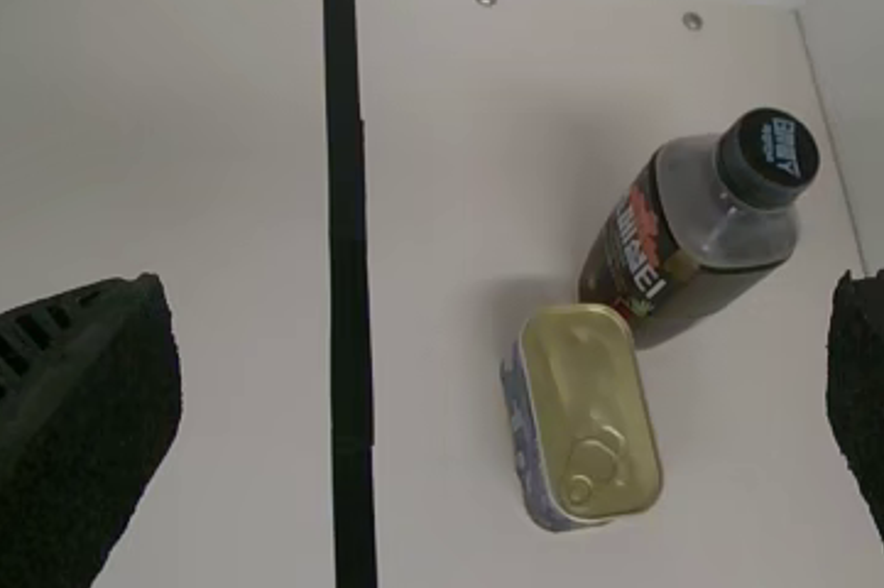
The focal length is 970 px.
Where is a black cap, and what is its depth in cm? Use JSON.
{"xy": [770, 160], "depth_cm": 38.5}
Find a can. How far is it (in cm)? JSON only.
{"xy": [588, 466], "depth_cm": 42.9}
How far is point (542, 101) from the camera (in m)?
0.57
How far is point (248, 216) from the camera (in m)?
0.48
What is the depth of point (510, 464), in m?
0.47
